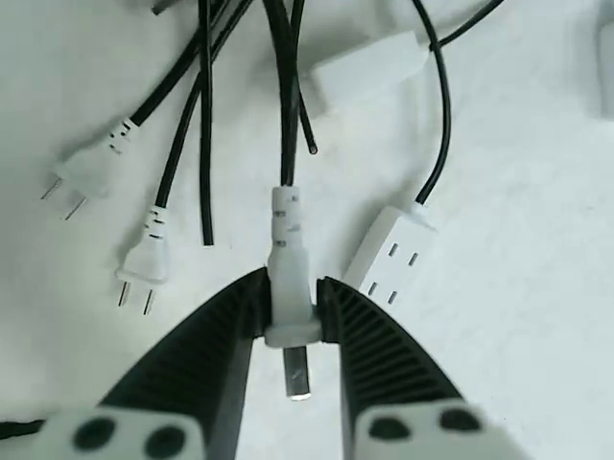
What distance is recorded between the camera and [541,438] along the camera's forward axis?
0.897 feet

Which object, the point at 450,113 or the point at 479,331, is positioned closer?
the point at 450,113

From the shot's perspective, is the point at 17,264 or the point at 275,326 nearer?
the point at 275,326

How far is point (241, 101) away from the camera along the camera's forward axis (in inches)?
7.73

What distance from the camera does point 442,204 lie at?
0.737 ft

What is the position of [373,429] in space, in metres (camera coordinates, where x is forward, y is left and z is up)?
(0.074, -0.010, -0.034)

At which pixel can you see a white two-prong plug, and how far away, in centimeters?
[286, 251], 12.9 centimeters

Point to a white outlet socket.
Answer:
[390,260]

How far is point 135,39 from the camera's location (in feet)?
0.603

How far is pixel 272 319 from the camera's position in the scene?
0.415ft

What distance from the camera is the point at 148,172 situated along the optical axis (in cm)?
19.8

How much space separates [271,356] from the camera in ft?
0.753

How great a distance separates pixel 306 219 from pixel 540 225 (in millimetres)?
129

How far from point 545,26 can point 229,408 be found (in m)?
0.222

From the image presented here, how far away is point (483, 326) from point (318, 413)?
10.5 cm

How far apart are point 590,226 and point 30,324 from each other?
0.296 metres

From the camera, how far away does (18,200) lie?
19.3 cm

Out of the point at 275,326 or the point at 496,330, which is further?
the point at 496,330

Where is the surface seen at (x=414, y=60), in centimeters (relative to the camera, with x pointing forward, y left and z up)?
(17.9, -4.1, 7.0)
